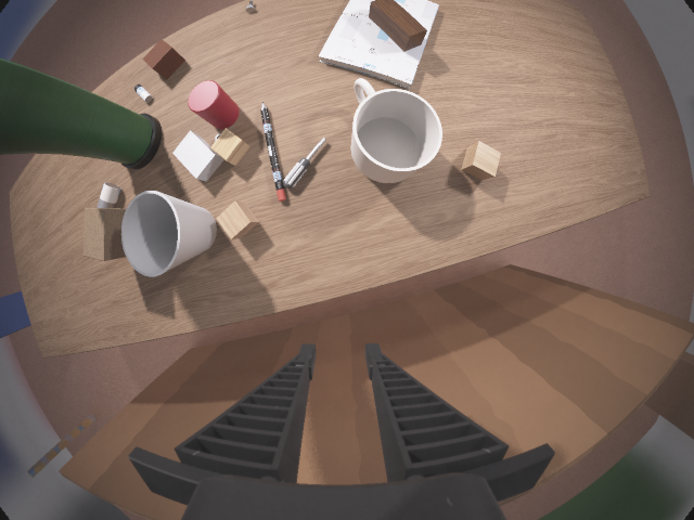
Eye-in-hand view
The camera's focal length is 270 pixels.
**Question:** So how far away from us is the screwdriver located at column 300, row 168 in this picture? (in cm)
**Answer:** Roughly 30.2 cm from the viewpoint.

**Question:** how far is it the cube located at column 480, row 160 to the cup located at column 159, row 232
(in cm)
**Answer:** Around 41.5 cm.

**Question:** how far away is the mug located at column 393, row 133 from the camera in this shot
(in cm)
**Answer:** 30.8 cm, roughly.

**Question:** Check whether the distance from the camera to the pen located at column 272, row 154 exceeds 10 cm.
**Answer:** yes

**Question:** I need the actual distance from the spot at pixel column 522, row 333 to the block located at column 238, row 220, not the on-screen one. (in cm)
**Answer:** Somewhere around 70.9 cm.

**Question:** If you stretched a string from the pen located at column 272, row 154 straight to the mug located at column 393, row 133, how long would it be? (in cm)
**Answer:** It comes to 15.4 cm.

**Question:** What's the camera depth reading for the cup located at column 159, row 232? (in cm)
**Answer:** It's 28.1 cm away.

